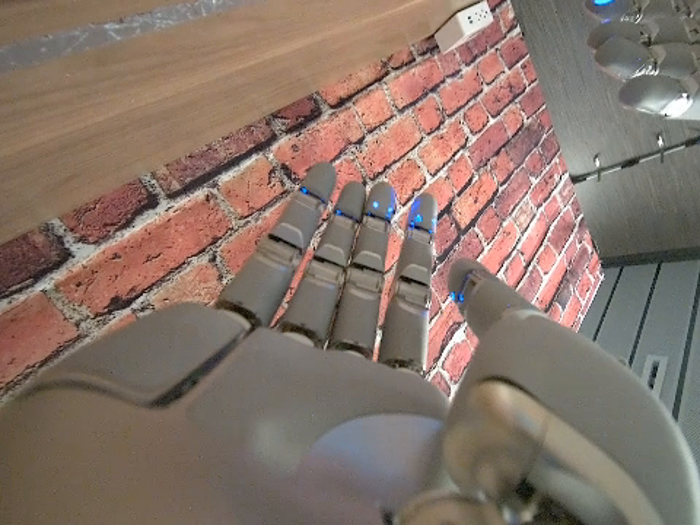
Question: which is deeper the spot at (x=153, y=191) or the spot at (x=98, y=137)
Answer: The spot at (x=153, y=191)

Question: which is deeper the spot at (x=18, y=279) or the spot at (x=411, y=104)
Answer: The spot at (x=411, y=104)

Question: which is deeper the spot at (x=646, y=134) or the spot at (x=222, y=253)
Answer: The spot at (x=646, y=134)

